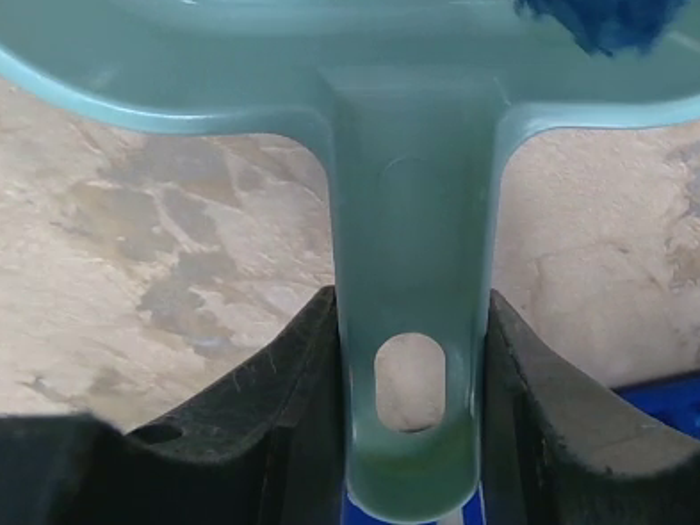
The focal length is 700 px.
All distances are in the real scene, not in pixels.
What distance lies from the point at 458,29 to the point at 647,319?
14.4cm

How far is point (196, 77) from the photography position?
0.109 metres

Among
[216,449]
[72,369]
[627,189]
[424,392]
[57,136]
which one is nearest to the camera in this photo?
[216,449]

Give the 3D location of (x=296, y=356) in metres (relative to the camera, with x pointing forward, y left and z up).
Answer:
(0.105, 0.008, -0.014)

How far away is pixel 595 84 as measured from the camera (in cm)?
10.1

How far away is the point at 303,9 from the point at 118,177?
6.6cm

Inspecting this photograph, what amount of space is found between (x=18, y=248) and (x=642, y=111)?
0.148m

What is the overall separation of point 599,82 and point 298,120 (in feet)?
0.149

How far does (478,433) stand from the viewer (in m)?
0.131

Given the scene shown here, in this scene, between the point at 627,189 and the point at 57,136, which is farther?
the point at 627,189

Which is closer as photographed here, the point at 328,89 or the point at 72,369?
the point at 328,89

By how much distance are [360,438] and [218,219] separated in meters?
0.070

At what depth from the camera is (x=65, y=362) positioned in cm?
21.4

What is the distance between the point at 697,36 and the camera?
0.340ft

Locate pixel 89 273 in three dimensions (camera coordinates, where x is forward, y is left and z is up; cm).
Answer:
(18.7, 6.6, -0.3)

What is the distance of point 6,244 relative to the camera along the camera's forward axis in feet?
0.583

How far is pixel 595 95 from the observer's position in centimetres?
9.9

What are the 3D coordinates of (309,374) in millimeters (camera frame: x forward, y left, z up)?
(98, 5, -15)

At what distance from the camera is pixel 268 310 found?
204mm

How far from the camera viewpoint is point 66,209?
17.1 cm

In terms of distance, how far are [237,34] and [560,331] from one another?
0.487 ft

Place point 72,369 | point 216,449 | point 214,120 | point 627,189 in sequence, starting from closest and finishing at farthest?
point 216,449 < point 214,120 < point 627,189 < point 72,369
